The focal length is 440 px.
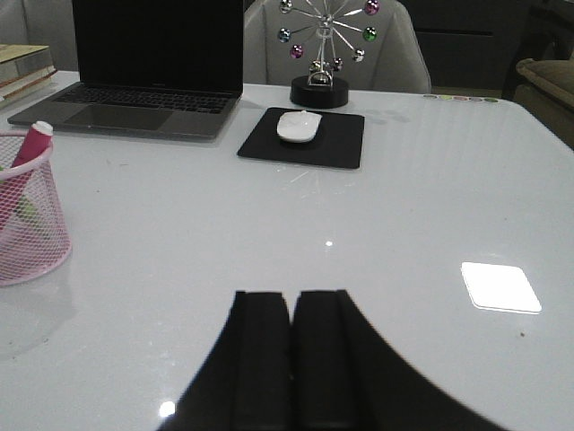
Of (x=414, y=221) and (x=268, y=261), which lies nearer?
(x=268, y=261)

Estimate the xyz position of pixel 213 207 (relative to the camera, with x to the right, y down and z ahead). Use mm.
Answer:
(-77, 3, 474)

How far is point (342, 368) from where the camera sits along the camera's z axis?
8.6 centimetres

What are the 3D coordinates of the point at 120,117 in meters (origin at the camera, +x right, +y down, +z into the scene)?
(-0.247, -0.132, 0.669)

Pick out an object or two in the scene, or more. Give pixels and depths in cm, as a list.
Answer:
- pink marker (33,145): 34.5 cm
- holder (31,216): 35.4 cm

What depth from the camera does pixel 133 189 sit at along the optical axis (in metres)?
0.502

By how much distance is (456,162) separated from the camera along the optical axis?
599 mm

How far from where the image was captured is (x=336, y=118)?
0.722 meters

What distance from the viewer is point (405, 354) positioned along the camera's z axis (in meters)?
0.315

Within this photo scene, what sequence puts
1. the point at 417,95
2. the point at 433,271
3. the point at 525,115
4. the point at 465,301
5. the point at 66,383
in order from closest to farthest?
the point at 66,383 < the point at 465,301 < the point at 433,271 < the point at 525,115 < the point at 417,95

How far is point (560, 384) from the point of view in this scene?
0.297 metres

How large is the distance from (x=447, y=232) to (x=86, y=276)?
0.342 metres

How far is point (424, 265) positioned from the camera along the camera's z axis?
403 millimetres

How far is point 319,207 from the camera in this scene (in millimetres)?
483

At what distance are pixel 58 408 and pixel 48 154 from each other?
18.9cm

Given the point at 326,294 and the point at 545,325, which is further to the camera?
the point at 545,325

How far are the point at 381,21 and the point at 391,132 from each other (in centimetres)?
40.1

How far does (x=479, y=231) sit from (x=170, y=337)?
0.319 m
